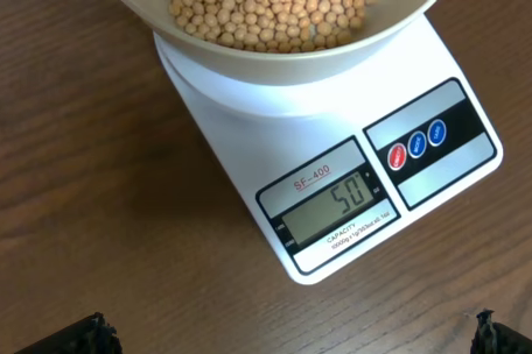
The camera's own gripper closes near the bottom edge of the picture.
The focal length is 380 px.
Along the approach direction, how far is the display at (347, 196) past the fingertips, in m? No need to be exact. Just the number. 0.13
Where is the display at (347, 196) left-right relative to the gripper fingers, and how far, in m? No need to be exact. right by 0.03
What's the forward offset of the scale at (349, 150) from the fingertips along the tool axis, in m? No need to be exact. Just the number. 0.14
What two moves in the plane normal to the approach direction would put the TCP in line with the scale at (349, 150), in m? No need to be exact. right by 0.03 / up by 0.01
